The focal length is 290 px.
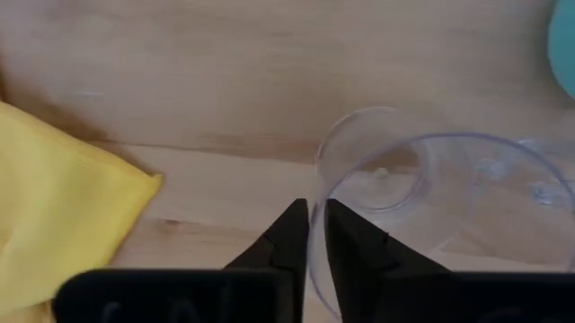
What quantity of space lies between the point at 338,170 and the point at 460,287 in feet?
0.42

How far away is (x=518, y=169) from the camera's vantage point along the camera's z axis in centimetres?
15.7

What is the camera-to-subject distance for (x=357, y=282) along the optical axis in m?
0.07

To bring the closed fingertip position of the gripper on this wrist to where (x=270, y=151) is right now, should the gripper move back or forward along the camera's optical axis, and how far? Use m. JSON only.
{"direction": "forward", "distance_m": 0.055}

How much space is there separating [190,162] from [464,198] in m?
0.16

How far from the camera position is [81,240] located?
178 millimetres

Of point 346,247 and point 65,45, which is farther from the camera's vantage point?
point 65,45

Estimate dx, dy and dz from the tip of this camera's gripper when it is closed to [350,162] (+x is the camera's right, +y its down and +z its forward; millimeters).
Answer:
(24, -20, 52)

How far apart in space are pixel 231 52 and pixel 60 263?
0.17m

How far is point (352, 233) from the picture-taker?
75mm

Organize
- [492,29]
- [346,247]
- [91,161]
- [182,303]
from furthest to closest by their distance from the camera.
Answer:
[91,161]
[492,29]
[346,247]
[182,303]

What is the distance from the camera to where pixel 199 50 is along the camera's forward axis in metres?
0.15

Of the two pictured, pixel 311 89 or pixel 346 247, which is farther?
pixel 311 89

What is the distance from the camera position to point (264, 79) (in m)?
0.15

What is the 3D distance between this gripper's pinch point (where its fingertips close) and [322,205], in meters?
0.06

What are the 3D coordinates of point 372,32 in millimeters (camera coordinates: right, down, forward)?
(40, -65, 142)

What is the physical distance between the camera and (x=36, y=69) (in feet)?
0.52

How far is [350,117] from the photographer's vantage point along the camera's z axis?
15.5 cm

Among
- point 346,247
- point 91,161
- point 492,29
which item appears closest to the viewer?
point 346,247

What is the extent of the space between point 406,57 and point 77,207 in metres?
0.20

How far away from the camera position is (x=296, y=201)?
101mm

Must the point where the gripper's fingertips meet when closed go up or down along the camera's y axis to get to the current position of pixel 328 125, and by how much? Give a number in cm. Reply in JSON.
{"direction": "up", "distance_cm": 4.0}

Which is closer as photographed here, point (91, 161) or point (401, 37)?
point (401, 37)

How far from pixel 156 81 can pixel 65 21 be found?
0.06 m

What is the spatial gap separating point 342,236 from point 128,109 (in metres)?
0.14

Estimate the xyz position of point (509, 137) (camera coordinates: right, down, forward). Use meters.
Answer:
(0.116, -0.014, 0.152)

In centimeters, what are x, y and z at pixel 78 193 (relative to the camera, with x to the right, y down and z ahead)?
(-12.2, 1.6, 16.6)
